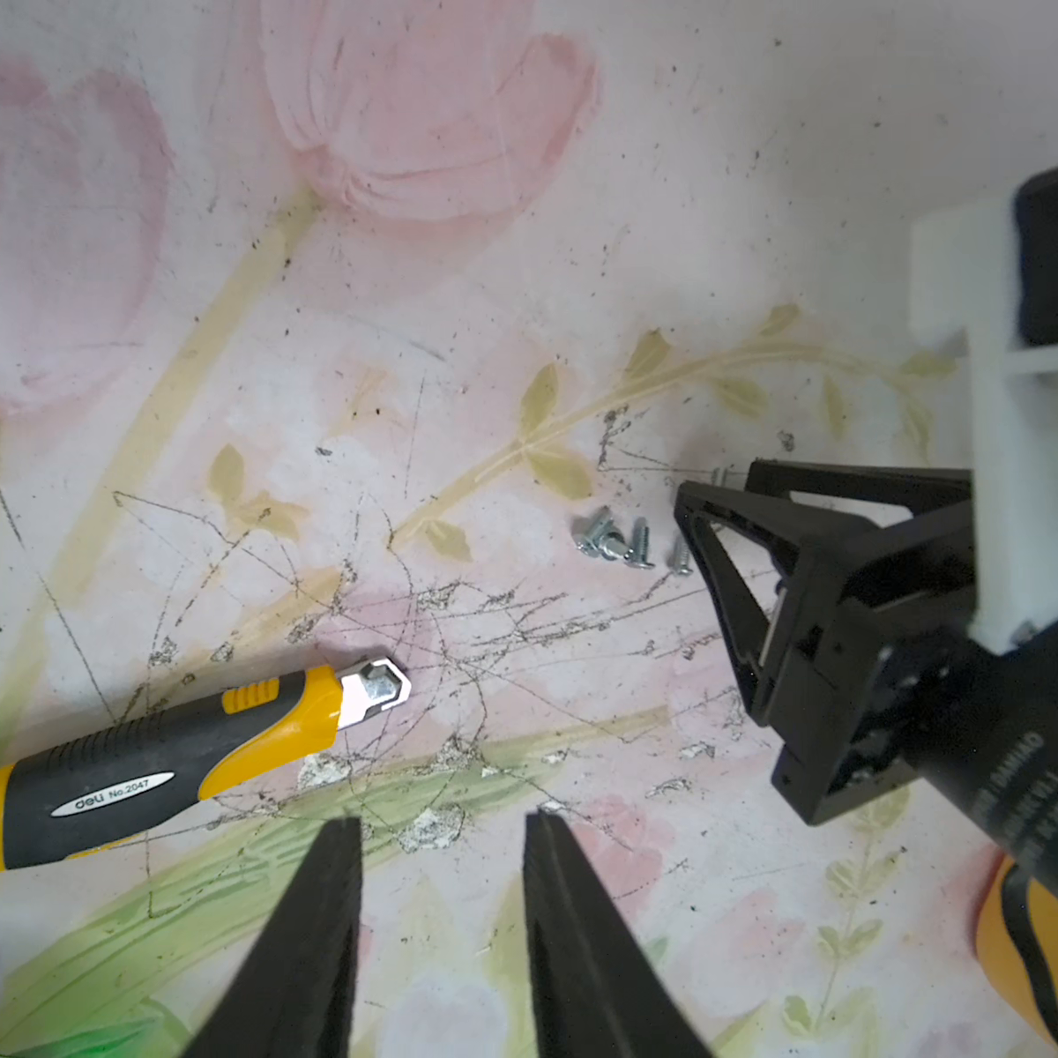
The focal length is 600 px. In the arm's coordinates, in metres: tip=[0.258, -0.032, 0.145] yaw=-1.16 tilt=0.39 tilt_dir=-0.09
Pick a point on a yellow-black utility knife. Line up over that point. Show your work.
Yellow-black utility knife: at (110, 784)
Going straight down, the gripper lands at: (376, 612)
Offset right in the image: about -0.089 m
Offset up in the image: about -0.044 m
Image right, in the arm's axes = (cos(yaw), sin(yaw)) = (cos(-1.16), sin(-1.16)) = (0.399, -0.917)
Image up, in the arm's axes = (-sin(yaw), cos(yaw)) = (0.917, 0.399)
Move = offset right * image right + offset up * image up = -0.089 * (0.399, -0.917) + (-0.044) * (0.917, 0.399) = (-0.076, 0.064) m
Target = tip + move = (0.258, -0.032) + (-0.076, 0.064) = (0.182, 0.032) m
Length of the move = sqrt((-0.076)^2 + 0.064^2) = 0.099 m
Lined up before moving (within 0.02 m)? 0.099 >= 0.02, so no
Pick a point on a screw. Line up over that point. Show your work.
Screw: at (639, 534)
Going straight down, the gripper lands at: (376, 612)
Offset right in the image: about 0.103 m
Offset up in the image: about 0.025 m
Image right, in the arm's axes = (cos(yaw), sin(yaw)) = (cos(-1.16), sin(-1.16)) = (0.399, -0.917)
Image up, in the arm's axes = (-sin(yaw), cos(yaw)) = (0.917, 0.399)
Move = offset right * image right + offset up * image up = 0.103 * (0.399, -0.917) + 0.025 * (0.917, 0.399) = (0.064, -0.084) m
Target = tip + move = (0.258, -0.032) + (0.064, -0.084) = (0.322, -0.116) m
Length of the move = sqrt(0.064^2 + (-0.084)^2) = 0.106 m
Lined up before moving (within 0.02 m)? 0.106 >= 0.02, so no
